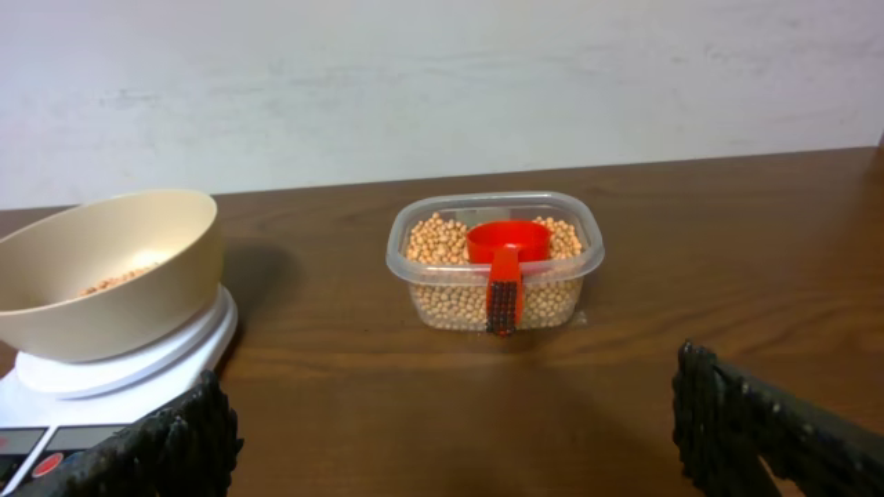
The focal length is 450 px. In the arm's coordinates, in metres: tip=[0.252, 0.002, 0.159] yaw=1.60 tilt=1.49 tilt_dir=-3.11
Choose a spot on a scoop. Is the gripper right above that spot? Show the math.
Scoop: pixel (504, 242)
Where the gripper would land: below the image
Offset right in the image ≈ 0.046 m
Offset up in the image ≈ 0.245 m
Image right, in the arm's axes = (cos(yaw), sin(yaw)) = (cos(1.60), sin(1.60)) = (-0.029, 1.000)
Image up, in the arm's axes = (-sin(yaw), cos(yaw)) = (-1.000, -0.029)
Move = offset right × image right + offset up × image up = 0.046 × (-0.029, 1.000) + 0.245 × (-1.000, -0.029) = (-0.246, 0.039) m
New position = tip + move = (0.252, 0.002) + (-0.246, 0.039) = (0.006, 0.041) m
Distance to move = √((-0.246)² + 0.039²) = 0.249 m
Lined up (within 0.02 m)? 0.249 ≥ 0.02, so no
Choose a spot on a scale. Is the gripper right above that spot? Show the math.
Scale: pixel (69, 402)
Where the gripper would land: below the image
Offset right in the image ≈ -0.256 m
Offset up in the image ≈ 0.142 m
Image right, in the arm's axes = (cos(yaw), sin(yaw)) = (cos(1.60), sin(1.60)) = (-0.029, 1.000)
Image up, in the arm's axes = (-sin(yaw), cos(yaw)) = (-1.000, -0.029)
Move = offset right × image right + offset up × image up = -0.256 × (-0.029, 1.000) + 0.142 × (-1.000, -0.029) = (-0.135, -0.260) m
New position = tip + move = (0.252, 0.002) + (-0.135, -0.260) = (0.117, -0.258) m
Distance to move = √((-0.135)² + (-0.260)²) = 0.293 m
Lined up (within 0.02 m)? 0.293 ≥ 0.02, so no
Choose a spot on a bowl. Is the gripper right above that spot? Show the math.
Bowl: pixel (118, 235)
Where the gripper would land: below the image
Offset right in the image ≈ -0.290 m
Offset up in the image ≈ 0.282 m
Image right, in the arm's axes = (cos(yaw), sin(yaw)) = (cos(1.60), sin(1.60)) = (-0.029, 1.000)
Image up, in the arm's axes = (-sin(yaw), cos(yaw)) = (-1.000, -0.029)
Move = offset right × image right + offset up × image up = -0.290 × (-0.029, 1.000) + 0.282 × (-1.000, -0.029) = (-0.274, -0.298) m
New position = tip + move = (0.252, 0.002) + (-0.274, -0.298) = (-0.022, -0.296) m
Distance to move = √((-0.274)² + (-0.298)²) = 0.405 m
Lined up (within 0.02 m)? 0.405 ≥ 0.02, so no
